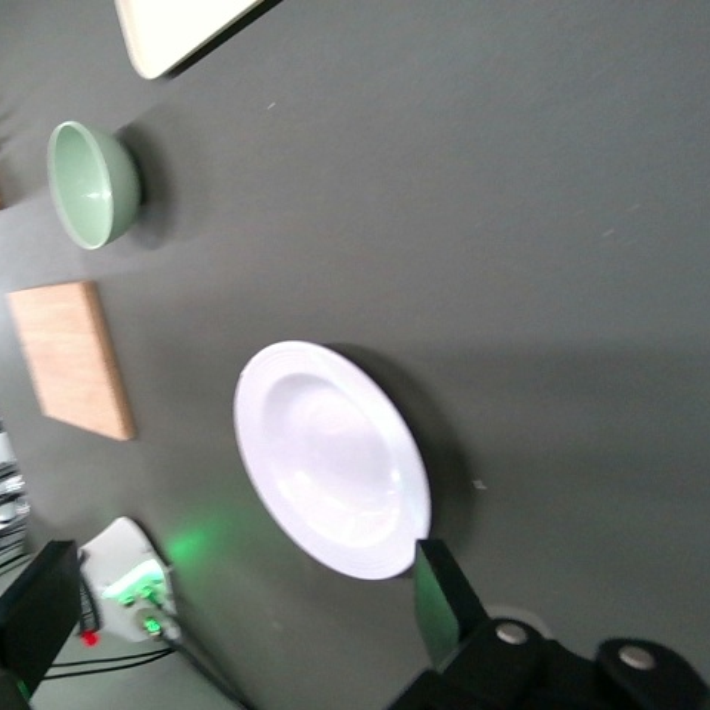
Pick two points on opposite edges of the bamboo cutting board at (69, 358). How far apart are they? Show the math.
Real size: about 24.2 cm
Opposite edges: (49, 286), (90, 431)
Apparent size = sqrt((90 - 49)^2 + (431 - 286)^2) = 151 px
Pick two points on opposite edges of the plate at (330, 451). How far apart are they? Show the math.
Real size: about 21.4 cm
Opposite edges: (275, 345), (390, 576)
Apparent size = sqrt((390 - 275)^2 + (576 - 345)^2) = 258 px
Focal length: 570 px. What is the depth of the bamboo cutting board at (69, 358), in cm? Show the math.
Depth = focal length * real size / apparent size = 570 * 24.2 / 151 = 91.4 cm
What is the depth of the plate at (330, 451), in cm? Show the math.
Depth = focal length * real size / apparent size = 570 * 21.4 / 258 = 47.3 cm
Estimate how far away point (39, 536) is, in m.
1.483
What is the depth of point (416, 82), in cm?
35.9
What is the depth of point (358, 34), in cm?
37.8
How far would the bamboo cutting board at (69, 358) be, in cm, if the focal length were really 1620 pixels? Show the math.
Depth = focal length * real size / apparent size = 1620 * 24.2 / 151 = 259.6 cm
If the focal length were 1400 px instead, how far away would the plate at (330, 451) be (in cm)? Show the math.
Depth = focal length * real size / apparent size = 1400 * 21.4 / 258 = 116.1 cm
